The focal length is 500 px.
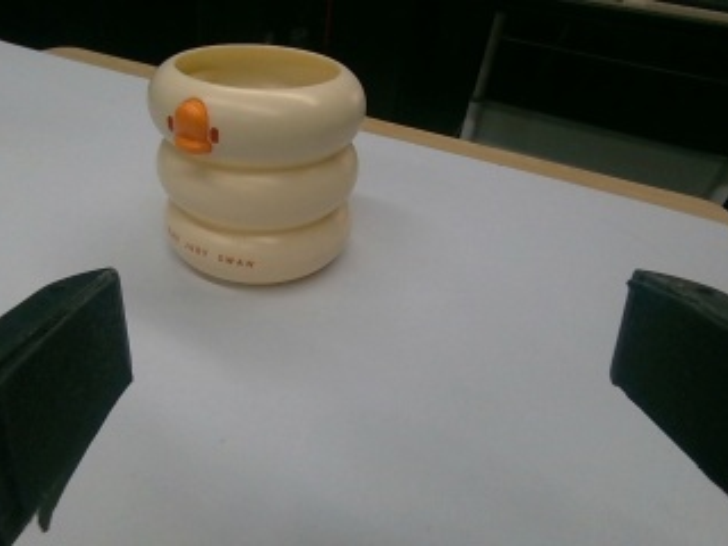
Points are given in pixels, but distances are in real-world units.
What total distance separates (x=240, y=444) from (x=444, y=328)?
0.378 feet

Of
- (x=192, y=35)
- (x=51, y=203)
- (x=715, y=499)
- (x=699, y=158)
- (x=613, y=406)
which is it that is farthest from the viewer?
(x=699, y=158)

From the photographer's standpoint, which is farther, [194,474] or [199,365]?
[199,365]

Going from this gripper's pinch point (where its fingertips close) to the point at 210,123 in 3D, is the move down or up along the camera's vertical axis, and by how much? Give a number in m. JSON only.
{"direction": "up", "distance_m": 0.066}

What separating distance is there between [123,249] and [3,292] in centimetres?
6.2

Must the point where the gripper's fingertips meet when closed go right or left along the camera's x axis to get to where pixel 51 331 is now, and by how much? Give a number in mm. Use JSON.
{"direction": "left", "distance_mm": 42}

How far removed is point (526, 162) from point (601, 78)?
50.29 inches

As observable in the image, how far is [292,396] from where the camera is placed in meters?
0.202

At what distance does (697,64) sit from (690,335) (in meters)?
1.701

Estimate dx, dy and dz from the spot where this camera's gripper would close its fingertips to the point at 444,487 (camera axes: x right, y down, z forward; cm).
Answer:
(2.8, 7.0, 6.6)

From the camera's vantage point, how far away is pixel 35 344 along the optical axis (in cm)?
5.9

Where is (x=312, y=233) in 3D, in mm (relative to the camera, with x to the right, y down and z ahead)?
(-26, -20, 243)

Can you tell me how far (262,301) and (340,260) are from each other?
0.057 meters

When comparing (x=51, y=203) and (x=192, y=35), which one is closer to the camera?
(x=51, y=203)

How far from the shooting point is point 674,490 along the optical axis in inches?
7.55

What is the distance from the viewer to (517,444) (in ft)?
0.653

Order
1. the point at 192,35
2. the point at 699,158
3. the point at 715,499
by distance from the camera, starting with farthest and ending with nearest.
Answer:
the point at 699,158 → the point at 192,35 → the point at 715,499

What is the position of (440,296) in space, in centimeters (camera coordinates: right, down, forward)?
(4.0, 1.3, 26.9)

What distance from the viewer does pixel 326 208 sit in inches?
9.34

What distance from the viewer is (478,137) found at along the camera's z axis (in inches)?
68.29

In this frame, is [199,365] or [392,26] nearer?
[199,365]

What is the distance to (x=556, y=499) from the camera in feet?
0.596

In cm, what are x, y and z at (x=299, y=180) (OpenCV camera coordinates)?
(-2.9, -4.1, 22.0)

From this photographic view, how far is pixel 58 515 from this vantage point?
5.93 inches

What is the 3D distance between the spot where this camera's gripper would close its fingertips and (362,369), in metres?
0.112

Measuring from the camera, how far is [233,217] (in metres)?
0.221

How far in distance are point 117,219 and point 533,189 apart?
0.988 ft
